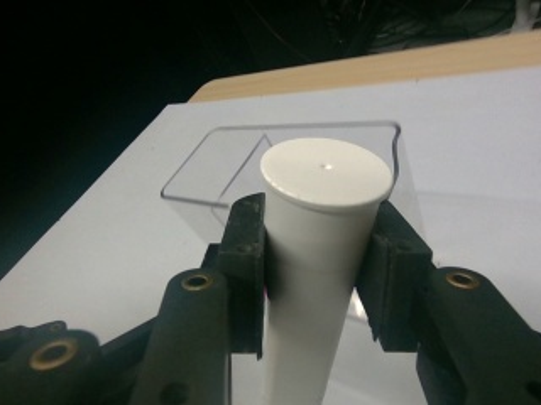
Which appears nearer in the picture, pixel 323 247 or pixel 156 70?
pixel 323 247

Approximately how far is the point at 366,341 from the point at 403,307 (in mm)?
147

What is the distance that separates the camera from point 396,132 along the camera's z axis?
314mm

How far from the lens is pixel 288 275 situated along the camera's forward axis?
0.09 m

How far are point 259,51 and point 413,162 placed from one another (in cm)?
127.7

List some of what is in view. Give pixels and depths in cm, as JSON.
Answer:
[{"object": "white cylinder", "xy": [327, 194], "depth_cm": 7.3}, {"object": "box", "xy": [210, 172], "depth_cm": 24.0}]

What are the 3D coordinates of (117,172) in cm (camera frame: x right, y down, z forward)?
(-21.1, -4.1, 51.0)

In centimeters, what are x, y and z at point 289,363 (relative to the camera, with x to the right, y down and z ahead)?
(0.6, 4.7, 10.7)

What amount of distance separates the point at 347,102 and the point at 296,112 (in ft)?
0.19

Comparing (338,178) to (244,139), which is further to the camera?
(244,139)

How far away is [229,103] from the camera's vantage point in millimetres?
505

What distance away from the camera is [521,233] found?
211mm

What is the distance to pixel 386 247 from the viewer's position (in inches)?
2.97

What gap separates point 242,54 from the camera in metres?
1.34

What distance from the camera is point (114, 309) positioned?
1.059 ft

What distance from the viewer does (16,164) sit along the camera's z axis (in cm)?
54.5

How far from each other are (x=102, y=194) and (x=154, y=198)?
109 millimetres

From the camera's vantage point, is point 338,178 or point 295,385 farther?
point 295,385
